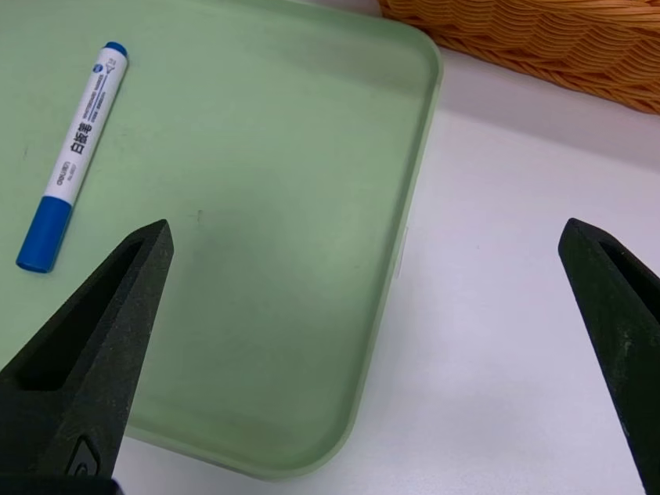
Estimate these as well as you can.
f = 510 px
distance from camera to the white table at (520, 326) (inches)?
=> 10 inches
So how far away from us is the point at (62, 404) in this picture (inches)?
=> 3 inches
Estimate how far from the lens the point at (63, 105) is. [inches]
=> 12 inches
